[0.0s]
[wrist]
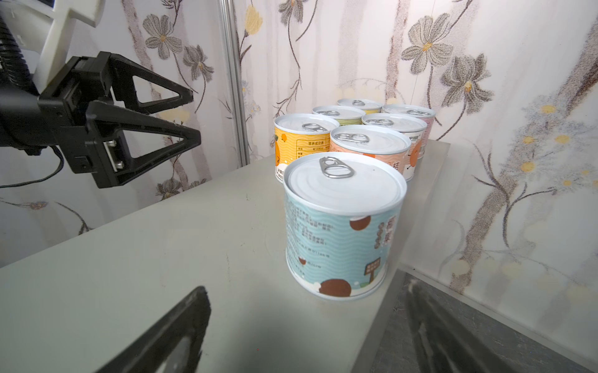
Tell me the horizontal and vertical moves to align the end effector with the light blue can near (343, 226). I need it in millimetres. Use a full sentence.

The gripper is lined up with the light blue can near (343, 226) once it moves 19 mm right and 21 mm up.

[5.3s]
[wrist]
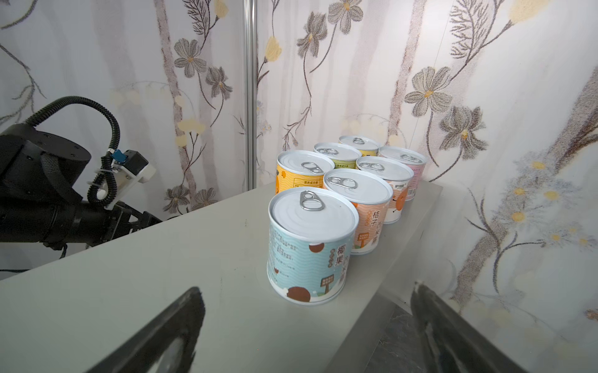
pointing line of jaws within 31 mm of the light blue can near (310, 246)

Yes

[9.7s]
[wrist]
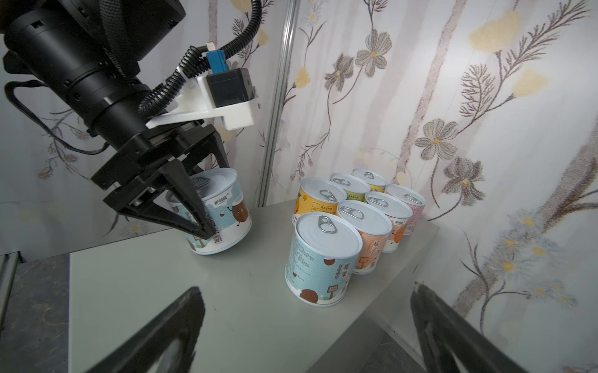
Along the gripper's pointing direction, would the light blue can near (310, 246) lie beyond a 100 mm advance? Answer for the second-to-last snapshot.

No

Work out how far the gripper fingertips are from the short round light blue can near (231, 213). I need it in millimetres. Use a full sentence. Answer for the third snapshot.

Measured at the fingertips, my distance to the short round light blue can near (231, 213) is 157 mm.

